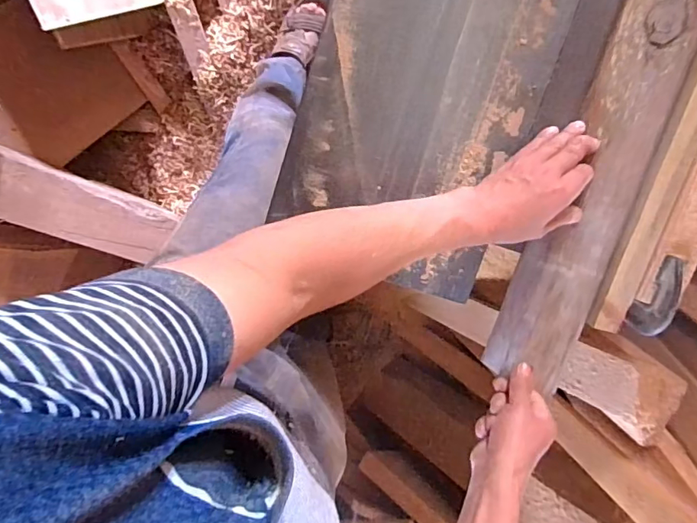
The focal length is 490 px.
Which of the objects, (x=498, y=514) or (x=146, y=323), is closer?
(x=146, y=323)

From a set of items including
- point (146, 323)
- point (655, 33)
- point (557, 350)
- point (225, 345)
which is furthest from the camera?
point (557, 350)

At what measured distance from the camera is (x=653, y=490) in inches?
26.77

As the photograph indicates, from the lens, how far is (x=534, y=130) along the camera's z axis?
54.0 cm

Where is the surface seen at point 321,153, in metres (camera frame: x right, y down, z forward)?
(-0.030, -0.129, 0.564)

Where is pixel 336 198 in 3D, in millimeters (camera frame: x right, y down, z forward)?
(-13, -78, 581)

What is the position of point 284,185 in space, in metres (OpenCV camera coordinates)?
(-0.074, -0.094, 0.578)

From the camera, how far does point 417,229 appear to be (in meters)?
0.420

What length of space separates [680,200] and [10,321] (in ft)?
1.966

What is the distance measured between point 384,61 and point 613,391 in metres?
0.537

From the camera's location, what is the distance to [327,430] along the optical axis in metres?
0.712

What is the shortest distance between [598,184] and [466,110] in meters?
0.170

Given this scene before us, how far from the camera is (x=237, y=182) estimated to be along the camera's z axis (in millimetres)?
641

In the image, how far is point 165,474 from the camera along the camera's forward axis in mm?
266

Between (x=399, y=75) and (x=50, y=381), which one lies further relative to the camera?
(x=399, y=75)

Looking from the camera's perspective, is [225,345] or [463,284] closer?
[225,345]

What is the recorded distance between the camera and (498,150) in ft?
1.811

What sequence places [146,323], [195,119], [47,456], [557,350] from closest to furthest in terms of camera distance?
1. [47,456]
2. [146,323]
3. [557,350]
4. [195,119]

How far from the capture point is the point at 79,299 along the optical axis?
242mm

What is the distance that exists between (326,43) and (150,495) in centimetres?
45.4

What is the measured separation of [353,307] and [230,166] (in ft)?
2.224

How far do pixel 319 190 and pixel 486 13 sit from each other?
0.909 feet

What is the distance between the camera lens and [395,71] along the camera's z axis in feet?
1.754
